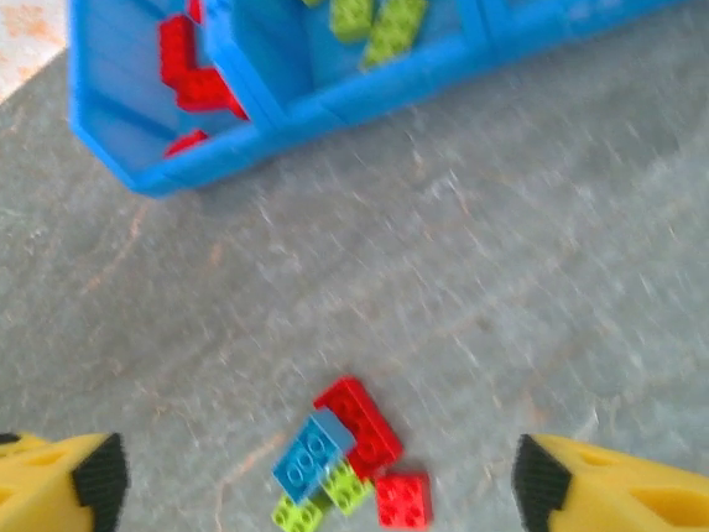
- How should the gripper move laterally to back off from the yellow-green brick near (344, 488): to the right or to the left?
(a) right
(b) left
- b
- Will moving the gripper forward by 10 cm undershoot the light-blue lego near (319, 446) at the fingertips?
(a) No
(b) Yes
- b
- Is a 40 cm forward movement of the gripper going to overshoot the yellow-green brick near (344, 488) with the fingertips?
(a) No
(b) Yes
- b
